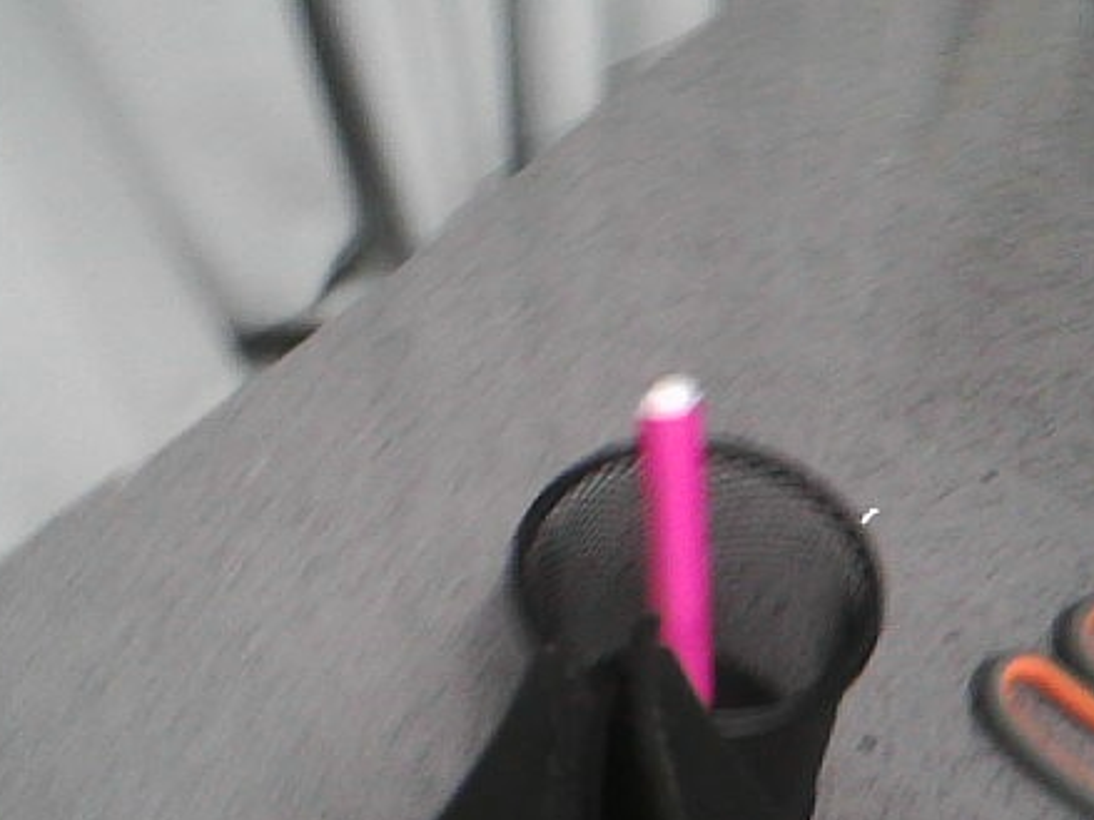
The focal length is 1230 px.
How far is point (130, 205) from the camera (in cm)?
39.1
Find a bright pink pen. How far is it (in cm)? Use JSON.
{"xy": [669, 410], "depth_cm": 29.9}
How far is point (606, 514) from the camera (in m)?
0.31
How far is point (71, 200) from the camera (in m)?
0.36
